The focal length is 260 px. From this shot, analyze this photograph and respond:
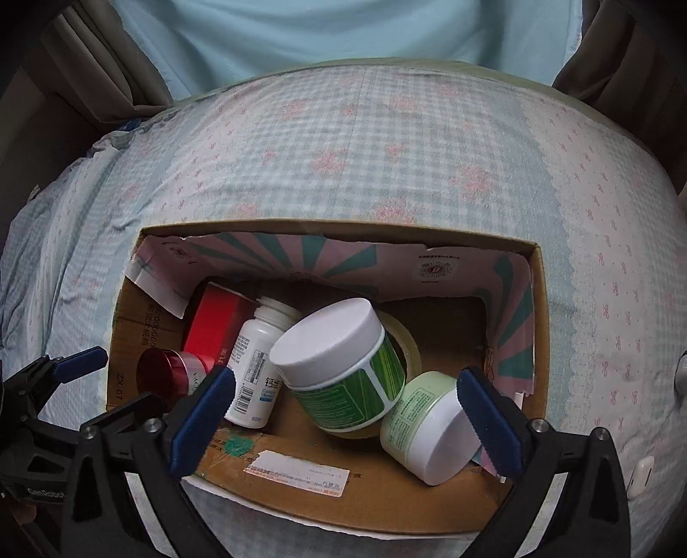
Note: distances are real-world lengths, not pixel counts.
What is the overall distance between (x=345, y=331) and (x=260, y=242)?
3.49 inches

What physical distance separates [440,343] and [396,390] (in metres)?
0.075

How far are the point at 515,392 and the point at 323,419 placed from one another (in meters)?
0.116

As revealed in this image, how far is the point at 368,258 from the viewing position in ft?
0.525

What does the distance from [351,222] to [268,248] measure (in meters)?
0.071

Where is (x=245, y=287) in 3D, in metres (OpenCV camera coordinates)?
(-0.096, -0.007, 0.244)

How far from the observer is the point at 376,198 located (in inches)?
10.01

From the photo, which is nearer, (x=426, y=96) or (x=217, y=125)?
(x=426, y=96)

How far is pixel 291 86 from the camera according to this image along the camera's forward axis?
0.358 meters

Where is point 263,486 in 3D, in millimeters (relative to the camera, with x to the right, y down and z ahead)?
(-48, 114, 120)

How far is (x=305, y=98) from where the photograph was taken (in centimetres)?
33.8

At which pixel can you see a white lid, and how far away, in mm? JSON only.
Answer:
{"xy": [339, 369], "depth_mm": 131}

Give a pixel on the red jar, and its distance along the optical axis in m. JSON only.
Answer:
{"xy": [165, 378], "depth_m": 0.161}

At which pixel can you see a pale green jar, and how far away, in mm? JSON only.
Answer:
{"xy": [430, 432], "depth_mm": 124}

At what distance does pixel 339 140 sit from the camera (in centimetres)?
29.1

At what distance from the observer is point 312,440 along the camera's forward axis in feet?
0.650

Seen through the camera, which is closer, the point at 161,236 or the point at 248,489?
the point at 248,489

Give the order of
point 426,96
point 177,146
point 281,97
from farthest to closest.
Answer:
1. point 177,146
2. point 281,97
3. point 426,96

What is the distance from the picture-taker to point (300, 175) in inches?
11.18

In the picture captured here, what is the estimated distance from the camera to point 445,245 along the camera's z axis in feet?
0.449

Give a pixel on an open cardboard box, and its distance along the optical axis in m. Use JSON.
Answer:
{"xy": [539, 301], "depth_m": 0.113}
